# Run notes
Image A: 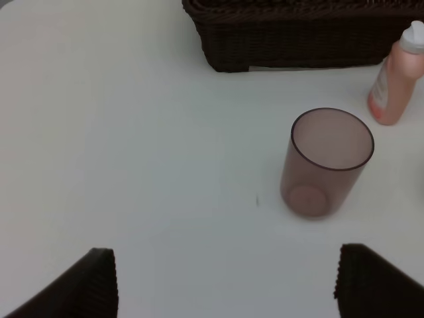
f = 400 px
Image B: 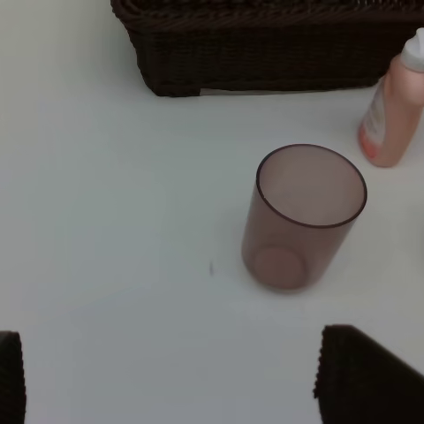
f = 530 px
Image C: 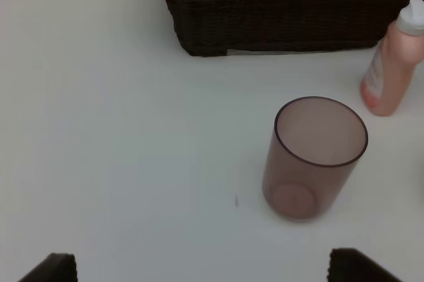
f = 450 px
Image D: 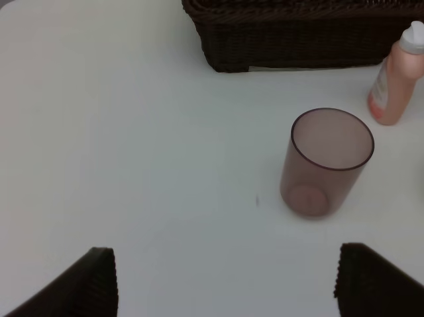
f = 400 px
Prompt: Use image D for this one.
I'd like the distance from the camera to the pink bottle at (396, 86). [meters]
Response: 0.434 metres or so.

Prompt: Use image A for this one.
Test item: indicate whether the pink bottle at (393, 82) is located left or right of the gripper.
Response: right

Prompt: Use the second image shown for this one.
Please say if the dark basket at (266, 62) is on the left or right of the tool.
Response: Pretty sure it's right.

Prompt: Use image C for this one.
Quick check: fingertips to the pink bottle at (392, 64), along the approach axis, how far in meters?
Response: Close to 0.327 metres.

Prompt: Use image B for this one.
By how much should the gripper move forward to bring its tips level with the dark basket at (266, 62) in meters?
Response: About 0.407 metres along the axis.

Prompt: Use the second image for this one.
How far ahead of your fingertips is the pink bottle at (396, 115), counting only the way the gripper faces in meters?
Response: 0.328 metres more.

